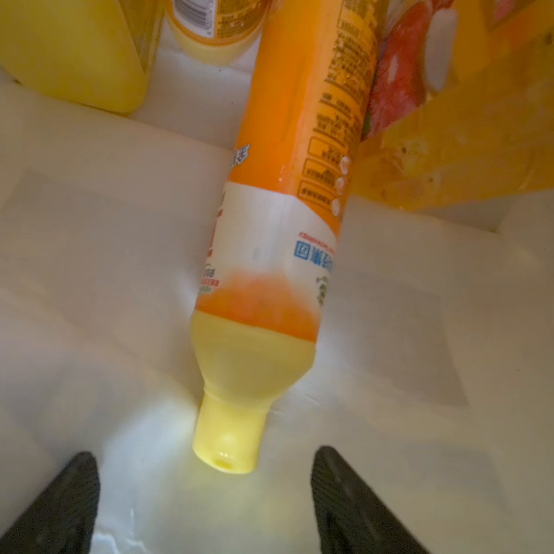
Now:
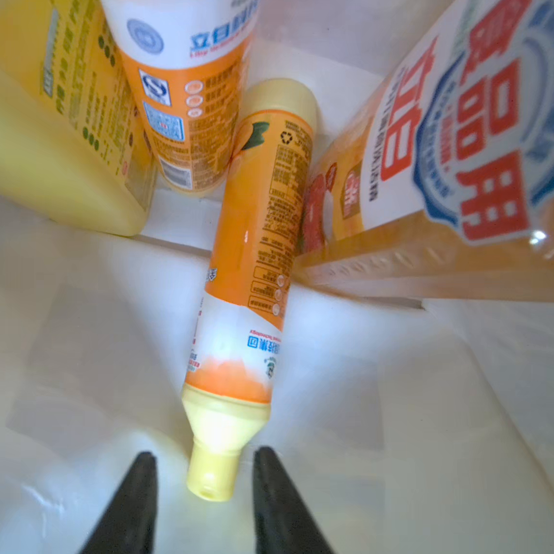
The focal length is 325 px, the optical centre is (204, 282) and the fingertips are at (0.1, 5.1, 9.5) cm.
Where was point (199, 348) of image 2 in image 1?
[219, 261]
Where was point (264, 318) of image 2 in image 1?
[321, 217]
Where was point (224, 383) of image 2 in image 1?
[256, 308]
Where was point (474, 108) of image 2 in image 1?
out of view
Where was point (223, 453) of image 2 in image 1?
[248, 408]
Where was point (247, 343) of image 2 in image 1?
[294, 252]
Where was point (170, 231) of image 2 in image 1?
[177, 112]
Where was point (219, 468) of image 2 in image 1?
[241, 429]
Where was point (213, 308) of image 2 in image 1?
[242, 202]
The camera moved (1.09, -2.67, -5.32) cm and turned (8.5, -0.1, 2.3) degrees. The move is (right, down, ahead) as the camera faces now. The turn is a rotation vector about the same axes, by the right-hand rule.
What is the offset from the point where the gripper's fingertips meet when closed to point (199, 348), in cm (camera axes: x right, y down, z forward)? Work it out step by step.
Same point in image 1: (219, 261)
Lens distortion: small, but non-square pixels can throw off triangulation
Estimated depth ≈ 18.1 cm
Right of the camera ≈ -0.3 cm
Down from the camera ≈ 3.5 cm
From the fingertips = (right, down, depth) - fingertips = (-0.3, 3.5, 18.1) - (0.1, 5.1, 9.5) = (-0.4, -1.6, 8.6) cm
Between the fingers? no
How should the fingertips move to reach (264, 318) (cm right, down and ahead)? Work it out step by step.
Same point in image 1: (321, 217)
Lens distortion: small, but non-square pixels can throw off triangulation
Estimated depth ≈ 17.8 cm
Right of the camera = (x - centre x) * depth / focal length = (264 - 204) * 17.8 / 325 = 3.3 cm
Down from the camera = (y - centre y) * depth / focal length = (318 - 282) * 17.8 / 325 = 2.0 cm
From the fingertips = (right, down, depth) - fingertips = (3.3, 2.0, 17.8) - (0.1, 5.1, 9.5) = (3.2, -3.1, 8.3) cm
Between the fingers? no
